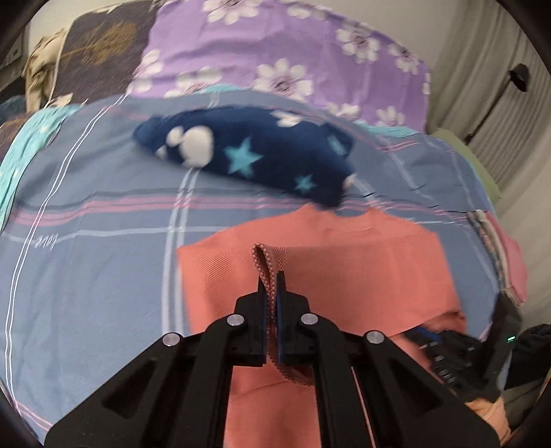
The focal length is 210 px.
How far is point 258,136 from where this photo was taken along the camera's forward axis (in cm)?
27.4

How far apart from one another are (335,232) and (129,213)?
268 mm

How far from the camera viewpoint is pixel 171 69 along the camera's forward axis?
1.855ft

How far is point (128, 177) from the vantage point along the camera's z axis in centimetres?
27.8

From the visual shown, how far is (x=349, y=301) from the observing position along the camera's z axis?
20.7 centimetres

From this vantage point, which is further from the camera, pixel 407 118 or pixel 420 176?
pixel 407 118

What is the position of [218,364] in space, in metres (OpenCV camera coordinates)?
(-0.018, 0.046, 0.057)

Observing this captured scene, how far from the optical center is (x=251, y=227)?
24.5 cm

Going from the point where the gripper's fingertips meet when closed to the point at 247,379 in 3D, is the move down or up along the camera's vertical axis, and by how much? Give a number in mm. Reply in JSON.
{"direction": "down", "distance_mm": 98}

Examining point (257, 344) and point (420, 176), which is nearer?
point (257, 344)

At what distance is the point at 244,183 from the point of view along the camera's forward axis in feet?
1.04

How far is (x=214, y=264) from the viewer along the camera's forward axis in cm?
20.6

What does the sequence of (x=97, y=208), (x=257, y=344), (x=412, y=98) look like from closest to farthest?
(x=257, y=344)
(x=97, y=208)
(x=412, y=98)

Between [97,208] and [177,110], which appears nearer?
[97,208]

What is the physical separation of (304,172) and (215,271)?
16.6cm

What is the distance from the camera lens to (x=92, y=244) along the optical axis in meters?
0.19

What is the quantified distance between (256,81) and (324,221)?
689 mm

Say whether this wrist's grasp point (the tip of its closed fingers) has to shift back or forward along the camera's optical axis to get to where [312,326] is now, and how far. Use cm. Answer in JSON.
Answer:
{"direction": "back", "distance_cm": 5.2}

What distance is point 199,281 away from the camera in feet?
0.62

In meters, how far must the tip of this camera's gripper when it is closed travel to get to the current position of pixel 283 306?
0.04

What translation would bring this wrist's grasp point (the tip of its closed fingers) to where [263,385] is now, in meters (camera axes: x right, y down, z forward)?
(-0.008, 0.105, 0.015)

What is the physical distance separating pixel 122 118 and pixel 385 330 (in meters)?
0.66

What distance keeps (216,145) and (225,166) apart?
3.5 cm

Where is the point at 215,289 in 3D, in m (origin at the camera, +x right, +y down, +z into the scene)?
(-0.055, 0.062, 0.190)

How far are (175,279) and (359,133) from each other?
2.179 ft

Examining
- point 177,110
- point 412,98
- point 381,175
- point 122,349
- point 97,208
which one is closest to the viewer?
point 122,349

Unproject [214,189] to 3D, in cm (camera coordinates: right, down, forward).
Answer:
(-8.4, -5.1, 29.6)
